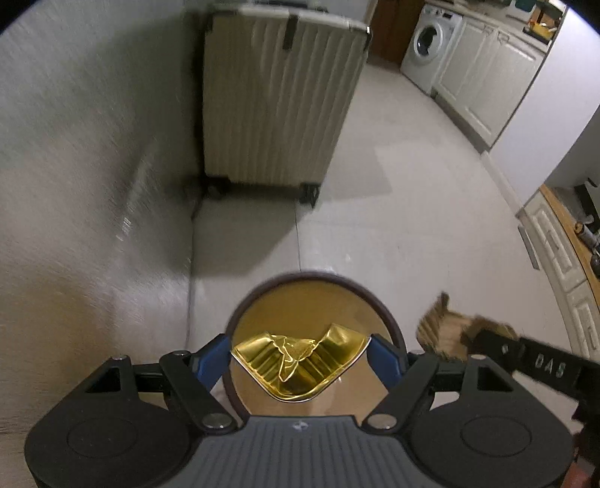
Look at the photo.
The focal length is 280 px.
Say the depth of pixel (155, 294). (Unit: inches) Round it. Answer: 14in.
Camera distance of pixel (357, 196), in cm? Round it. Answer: 89cm.
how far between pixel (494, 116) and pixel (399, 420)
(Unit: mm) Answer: 1854mm.
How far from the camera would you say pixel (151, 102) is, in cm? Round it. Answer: 27cm.
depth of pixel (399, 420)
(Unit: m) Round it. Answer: 0.06m.
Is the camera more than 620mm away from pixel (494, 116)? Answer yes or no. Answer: Yes.
